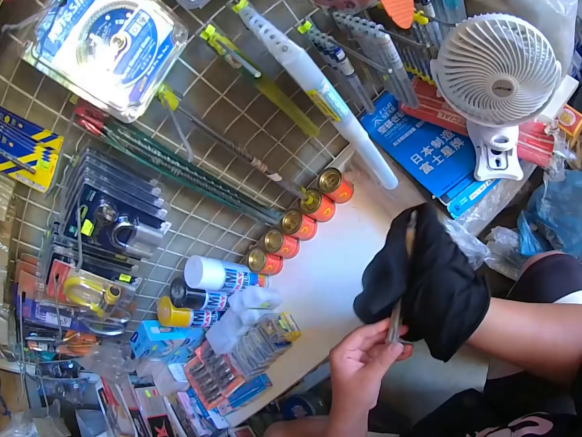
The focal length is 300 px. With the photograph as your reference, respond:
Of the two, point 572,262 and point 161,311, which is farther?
point 161,311

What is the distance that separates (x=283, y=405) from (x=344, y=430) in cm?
61.2

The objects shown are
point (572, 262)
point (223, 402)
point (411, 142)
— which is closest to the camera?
point (572, 262)

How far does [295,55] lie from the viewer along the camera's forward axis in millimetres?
224

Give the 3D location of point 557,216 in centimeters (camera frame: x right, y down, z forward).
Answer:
(56.7, -0.2, 44.6)

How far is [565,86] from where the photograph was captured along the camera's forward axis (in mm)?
389

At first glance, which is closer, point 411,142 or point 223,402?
point 411,142

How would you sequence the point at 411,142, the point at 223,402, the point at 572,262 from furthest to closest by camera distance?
the point at 223,402 → the point at 411,142 → the point at 572,262

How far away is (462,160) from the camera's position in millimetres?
463

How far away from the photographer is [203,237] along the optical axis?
0.617 meters

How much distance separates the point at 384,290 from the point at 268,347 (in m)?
0.371

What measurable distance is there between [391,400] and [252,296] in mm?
577

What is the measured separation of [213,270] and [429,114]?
521 mm

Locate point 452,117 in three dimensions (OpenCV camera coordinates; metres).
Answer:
(0.303, -0.198, 0.484)

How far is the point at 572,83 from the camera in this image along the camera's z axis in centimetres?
37.9

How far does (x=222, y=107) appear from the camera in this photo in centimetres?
43.9

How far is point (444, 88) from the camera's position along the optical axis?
35.9 centimetres

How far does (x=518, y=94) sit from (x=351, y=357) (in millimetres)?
413

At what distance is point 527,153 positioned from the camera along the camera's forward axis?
0.382m

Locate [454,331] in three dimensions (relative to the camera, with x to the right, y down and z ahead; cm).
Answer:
(17.2, 12.7, 27.1)

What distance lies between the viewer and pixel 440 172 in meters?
0.475

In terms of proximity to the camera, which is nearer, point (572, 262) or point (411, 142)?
point (572, 262)

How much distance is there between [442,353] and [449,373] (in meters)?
0.601
